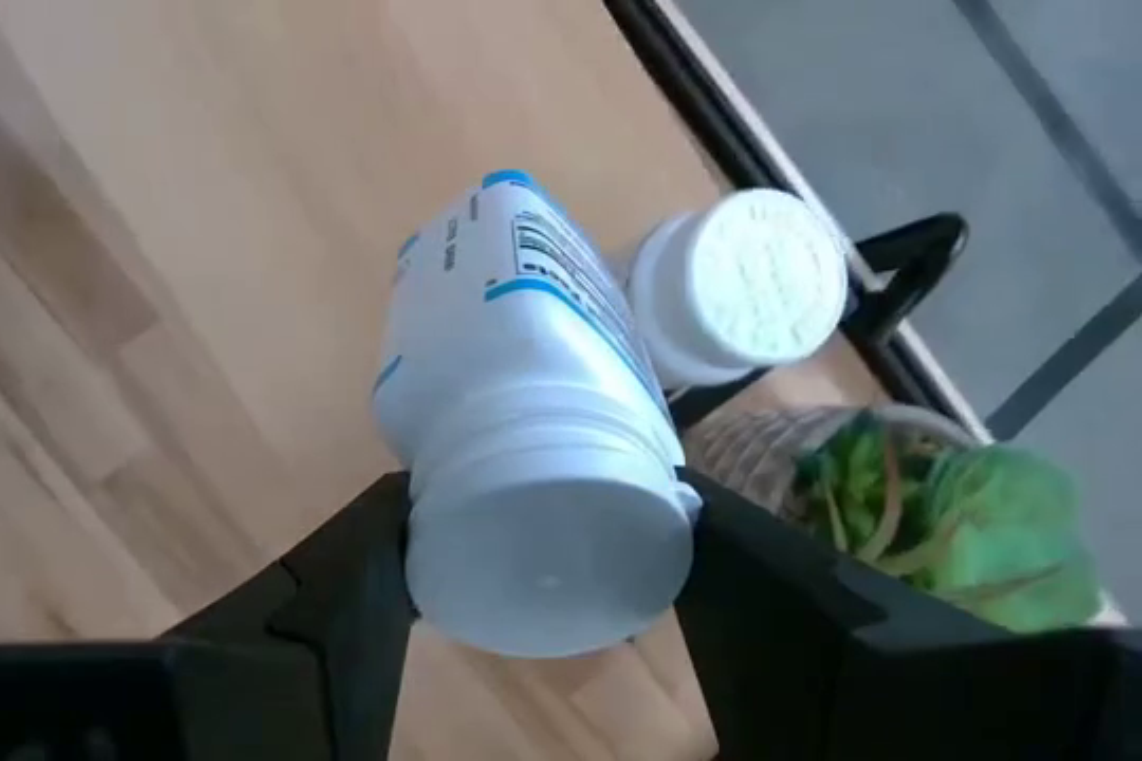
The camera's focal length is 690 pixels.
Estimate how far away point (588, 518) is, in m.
0.086
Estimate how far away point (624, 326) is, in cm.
12.1
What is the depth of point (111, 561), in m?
0.355
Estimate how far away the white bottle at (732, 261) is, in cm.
16.4
